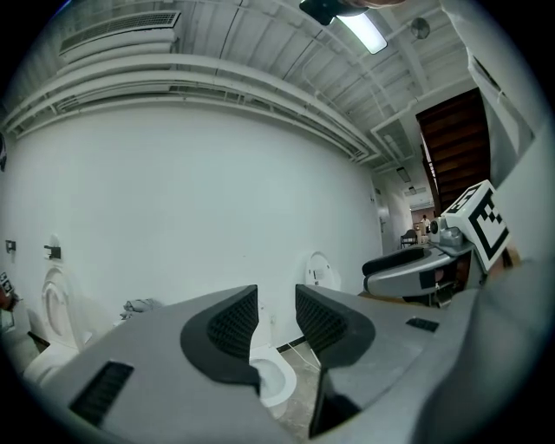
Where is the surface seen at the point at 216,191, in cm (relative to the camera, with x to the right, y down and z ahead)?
(-48.2, -24.2, 98.5)

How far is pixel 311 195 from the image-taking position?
147.6 centimetres

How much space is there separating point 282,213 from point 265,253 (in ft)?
1.331

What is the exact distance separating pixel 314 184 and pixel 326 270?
1.000 meters

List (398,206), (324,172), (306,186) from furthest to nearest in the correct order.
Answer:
(398,206)
(324,172)
(306,186)

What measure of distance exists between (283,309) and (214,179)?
1305mm

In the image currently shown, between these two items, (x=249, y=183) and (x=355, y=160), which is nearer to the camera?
(x=249, y=183)

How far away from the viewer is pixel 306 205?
1.409 metres

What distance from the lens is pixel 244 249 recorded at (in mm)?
1023

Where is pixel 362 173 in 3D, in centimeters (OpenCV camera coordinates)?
(175.5, -99.4, 232.4)

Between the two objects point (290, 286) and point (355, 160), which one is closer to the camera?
point (290, 286)

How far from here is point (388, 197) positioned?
290.6cm

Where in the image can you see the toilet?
(277, 380)

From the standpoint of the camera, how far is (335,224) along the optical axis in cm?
160.0

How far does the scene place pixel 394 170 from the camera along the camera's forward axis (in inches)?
97.30

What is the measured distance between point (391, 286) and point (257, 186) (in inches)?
46.01

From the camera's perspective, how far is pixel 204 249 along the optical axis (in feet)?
2.889

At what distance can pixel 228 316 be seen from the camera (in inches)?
2.92
